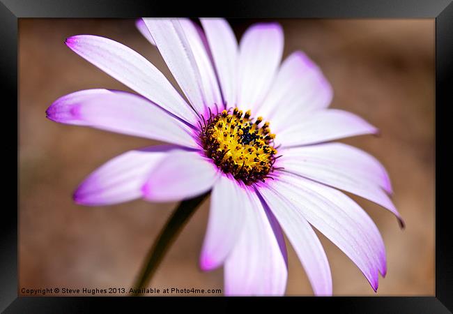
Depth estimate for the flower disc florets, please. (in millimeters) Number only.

120

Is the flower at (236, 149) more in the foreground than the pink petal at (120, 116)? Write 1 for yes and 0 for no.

0

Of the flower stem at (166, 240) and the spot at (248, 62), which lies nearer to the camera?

flower stem at (166, 240)

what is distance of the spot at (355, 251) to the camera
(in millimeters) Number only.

112

